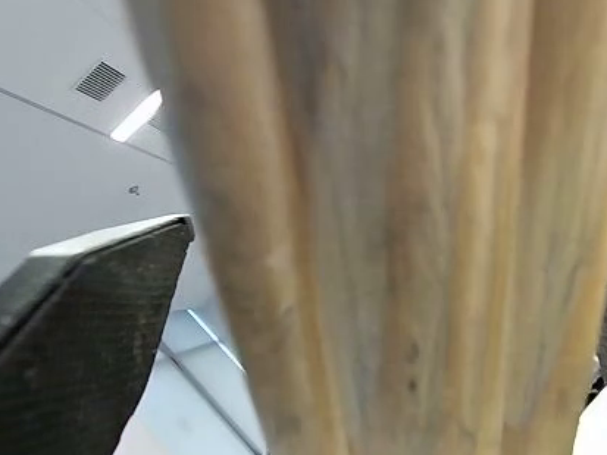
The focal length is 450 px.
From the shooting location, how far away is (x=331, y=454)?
3.27 inches

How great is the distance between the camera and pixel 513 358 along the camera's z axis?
6.8 cm

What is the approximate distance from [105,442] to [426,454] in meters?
0.05

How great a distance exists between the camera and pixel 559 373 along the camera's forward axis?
0.07 metres

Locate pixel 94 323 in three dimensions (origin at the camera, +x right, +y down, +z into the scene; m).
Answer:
(-0.031, 0.014, 0.073)

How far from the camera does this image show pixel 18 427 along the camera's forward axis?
61 mm

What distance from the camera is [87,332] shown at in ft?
0.23

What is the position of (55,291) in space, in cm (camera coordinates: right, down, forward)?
(-3.3, 0.8, 6.6)

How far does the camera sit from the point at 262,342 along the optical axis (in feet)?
0.24

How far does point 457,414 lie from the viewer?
7.2 cm

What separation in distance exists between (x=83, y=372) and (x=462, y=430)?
5.9 cm

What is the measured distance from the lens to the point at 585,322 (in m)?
0.07

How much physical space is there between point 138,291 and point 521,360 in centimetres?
6.6

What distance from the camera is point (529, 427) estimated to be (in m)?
0.07

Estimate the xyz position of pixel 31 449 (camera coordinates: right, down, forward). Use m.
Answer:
(-0.034, 0.028, 0.063)
